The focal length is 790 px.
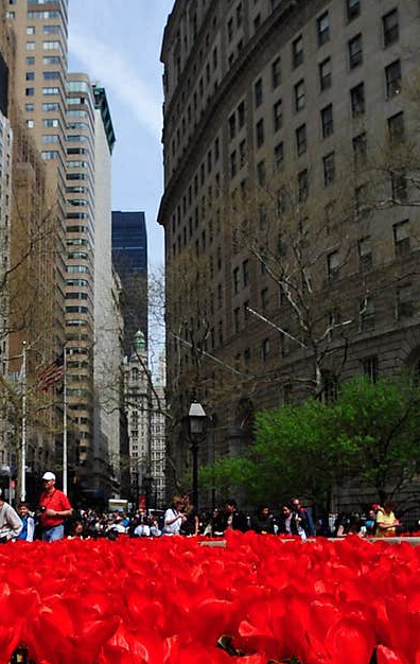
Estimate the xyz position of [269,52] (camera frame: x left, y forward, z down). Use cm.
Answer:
(-364, 5836, -1800)

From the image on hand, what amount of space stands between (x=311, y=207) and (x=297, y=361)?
10.1 metres

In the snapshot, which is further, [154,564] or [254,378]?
[254,378]

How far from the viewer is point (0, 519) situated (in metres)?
12.1

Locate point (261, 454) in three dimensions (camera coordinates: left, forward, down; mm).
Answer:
(-2104, 32557, 5078)

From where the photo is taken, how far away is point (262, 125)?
58.7m

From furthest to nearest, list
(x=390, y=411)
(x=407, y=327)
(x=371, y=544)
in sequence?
(x=407, y=327) > (x=390, y=411) > (x=371, y=544)

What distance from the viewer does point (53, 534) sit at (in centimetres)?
1259

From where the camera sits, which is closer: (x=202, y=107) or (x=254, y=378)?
(x=254, y=378)

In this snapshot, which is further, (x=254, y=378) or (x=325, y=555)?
(x=254, y=378)

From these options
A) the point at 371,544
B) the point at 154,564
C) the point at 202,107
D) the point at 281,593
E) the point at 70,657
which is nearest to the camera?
the point at 70,657

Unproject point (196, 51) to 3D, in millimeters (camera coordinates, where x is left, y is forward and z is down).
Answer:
(1630, 78304, -24573)

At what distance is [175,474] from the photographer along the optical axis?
5301 centimetres

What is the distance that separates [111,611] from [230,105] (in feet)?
217

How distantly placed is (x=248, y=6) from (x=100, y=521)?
130 feet

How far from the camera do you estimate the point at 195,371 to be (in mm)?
46246

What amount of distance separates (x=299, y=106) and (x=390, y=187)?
14434 millimetres

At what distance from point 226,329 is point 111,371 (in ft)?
50.8

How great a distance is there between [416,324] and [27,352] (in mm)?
18644

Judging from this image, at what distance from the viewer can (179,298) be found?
1850 inches

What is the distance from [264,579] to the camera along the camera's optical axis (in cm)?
266

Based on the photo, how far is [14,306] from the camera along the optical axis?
31.3 meters

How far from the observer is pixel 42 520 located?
1228cm
